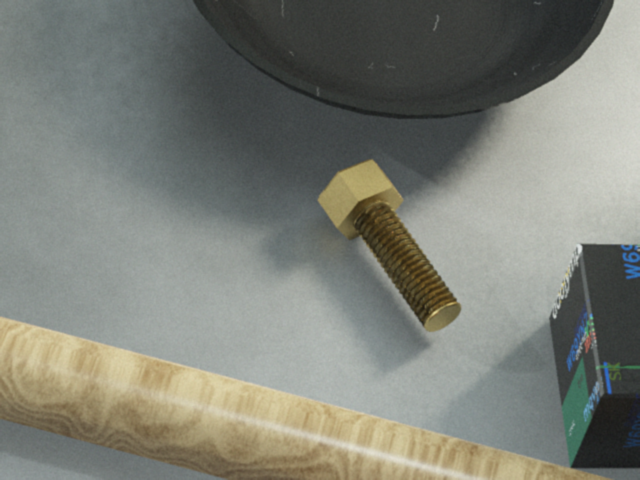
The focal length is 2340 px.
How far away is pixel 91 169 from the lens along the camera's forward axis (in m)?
0.65

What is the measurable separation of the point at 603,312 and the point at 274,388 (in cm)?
8.9

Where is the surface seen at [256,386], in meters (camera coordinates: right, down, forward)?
(-0.016, 0.037, 0.590)

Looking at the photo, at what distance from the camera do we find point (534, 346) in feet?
2.08

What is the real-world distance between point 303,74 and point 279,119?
0.01 meters

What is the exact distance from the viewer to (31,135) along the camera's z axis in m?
0.65

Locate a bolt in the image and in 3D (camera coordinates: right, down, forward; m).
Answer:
(389, 240), at (0.019, 0.000, 0.629)

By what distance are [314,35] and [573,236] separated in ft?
0.32

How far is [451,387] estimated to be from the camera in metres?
0.62

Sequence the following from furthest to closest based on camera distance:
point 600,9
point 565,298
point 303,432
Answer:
point 600,9 > point 565,298 > point 303,432

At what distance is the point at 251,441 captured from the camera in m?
0.58

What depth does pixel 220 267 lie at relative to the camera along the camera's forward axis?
63.5cm

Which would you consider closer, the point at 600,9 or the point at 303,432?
the point at 303,432

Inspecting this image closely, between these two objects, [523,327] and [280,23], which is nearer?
[523,327]

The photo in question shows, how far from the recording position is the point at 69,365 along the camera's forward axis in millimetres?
582

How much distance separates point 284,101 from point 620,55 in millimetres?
104

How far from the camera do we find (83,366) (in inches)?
22.91

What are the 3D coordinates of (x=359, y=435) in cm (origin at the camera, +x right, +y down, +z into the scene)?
(1.0, 4.8, 58.1)
